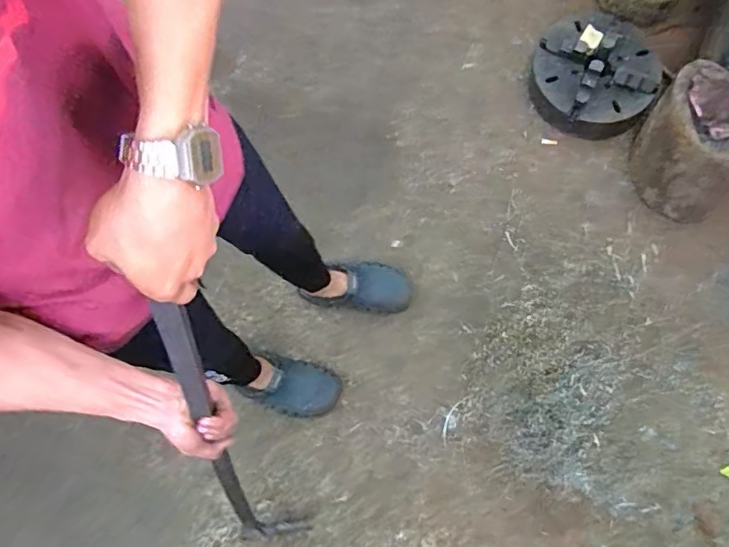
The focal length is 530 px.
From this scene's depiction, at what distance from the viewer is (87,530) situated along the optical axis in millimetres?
1286

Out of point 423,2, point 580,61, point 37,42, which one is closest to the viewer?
point 37,42

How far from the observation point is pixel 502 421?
1166 millimetres

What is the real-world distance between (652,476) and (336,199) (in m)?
1.031

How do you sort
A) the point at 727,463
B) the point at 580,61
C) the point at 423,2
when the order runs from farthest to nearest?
1. the point at 423,2
2. the point at 580,61
3. the point at 727,463

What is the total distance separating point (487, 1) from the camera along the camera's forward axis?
1.505 m

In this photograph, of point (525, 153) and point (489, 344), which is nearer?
point (489, 344)

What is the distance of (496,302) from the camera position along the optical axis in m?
1.239

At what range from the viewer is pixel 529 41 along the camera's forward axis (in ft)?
4.759

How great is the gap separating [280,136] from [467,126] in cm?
51.0

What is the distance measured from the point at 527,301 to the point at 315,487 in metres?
0.663

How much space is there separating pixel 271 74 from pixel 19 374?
4.075ft

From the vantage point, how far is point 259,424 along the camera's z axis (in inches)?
50.33

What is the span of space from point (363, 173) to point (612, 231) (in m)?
0.682

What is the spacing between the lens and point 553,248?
1295mm

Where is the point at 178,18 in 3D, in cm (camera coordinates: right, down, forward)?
(-10.6, -15.0, 33.1)

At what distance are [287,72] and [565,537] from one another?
1.391m

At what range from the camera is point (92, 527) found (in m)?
1.281

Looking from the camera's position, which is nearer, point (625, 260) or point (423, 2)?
point (625, 260)

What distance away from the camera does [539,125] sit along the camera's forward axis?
140.4cm

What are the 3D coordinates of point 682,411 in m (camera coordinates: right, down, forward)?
(0.743, 0.323, 1.135)

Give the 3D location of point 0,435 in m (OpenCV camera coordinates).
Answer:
(-0.809, 0.368, 1.323)

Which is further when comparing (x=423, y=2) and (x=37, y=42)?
(x=423, y=2)
